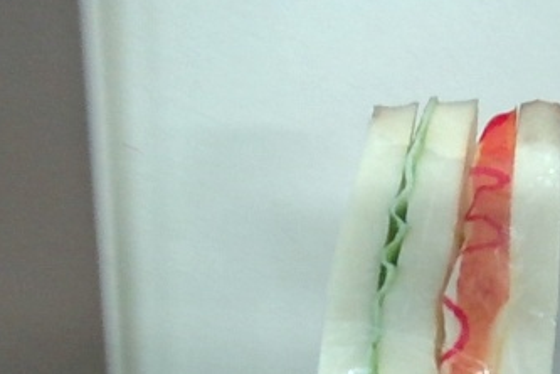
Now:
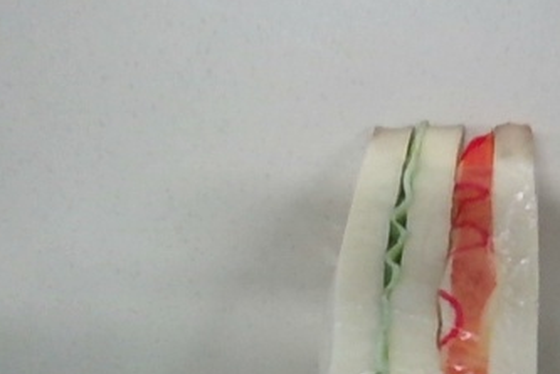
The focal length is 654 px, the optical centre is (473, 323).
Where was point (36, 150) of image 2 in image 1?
[281, 155]
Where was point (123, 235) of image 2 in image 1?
[338, 219]
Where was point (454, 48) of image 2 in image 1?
out of view
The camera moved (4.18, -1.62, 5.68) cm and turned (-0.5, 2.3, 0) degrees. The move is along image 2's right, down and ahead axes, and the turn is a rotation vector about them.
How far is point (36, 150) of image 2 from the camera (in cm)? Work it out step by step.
Match in image 1: (281, 155)
Lens distortion: small
Corrected for the turn = (281, 155) rotated by (0.5, -2.3, 0) degrees = (252, 147)
Shift in x = 252 − 36 = 216 px
Pixels from centre = 252 − 473 = -221 px
Depth = (focal length × move right − pixels from centre × move ahead) ÷ shift = (654 × 4.18 − (-221) × 5.68) ÷ 216 = (2733.72 − (-1255.28)) ÷ 216 = 3989 ÷ 216 = 18.5 cm
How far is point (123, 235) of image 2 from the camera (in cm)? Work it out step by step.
Match in image 1: (338, 219)
Lens distortion: small
Corrected for the turn = (338, 219) rotated by (0.5, -2.3, 0) degrees = (310, 212)
Shift in x = 310 − 123 = 187 px
Pixels from centre = 310 − 473 = -163 px
Depth = (focal length × move right − pixels from centre × move ahead) ÷ shift = (654 × 4.18 − (-163) × 5.68) ÷ 187 = (2733.72 − (-925.84)) ÷ 187 = 3659.56 ÷ 187 = 19.6 cm
